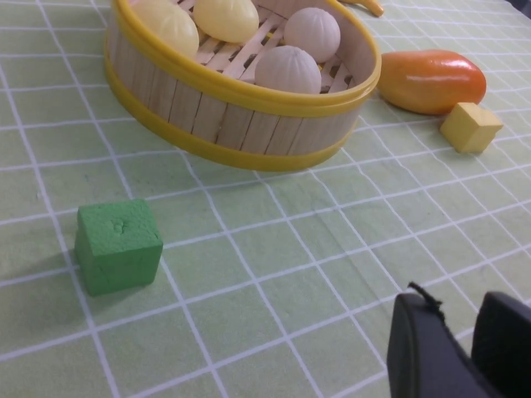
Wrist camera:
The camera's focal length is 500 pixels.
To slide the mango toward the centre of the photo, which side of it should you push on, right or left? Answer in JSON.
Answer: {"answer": "right"}
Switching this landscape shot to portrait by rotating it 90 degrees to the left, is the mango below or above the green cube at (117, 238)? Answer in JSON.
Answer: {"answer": "above"}
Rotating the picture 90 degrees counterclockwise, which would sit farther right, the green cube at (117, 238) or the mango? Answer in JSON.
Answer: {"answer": "the green cube"}
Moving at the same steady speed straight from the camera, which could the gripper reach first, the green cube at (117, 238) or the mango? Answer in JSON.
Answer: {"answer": "the green cube"}
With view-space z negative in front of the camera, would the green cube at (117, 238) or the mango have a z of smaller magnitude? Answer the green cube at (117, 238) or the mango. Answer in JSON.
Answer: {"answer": "the green cube"}
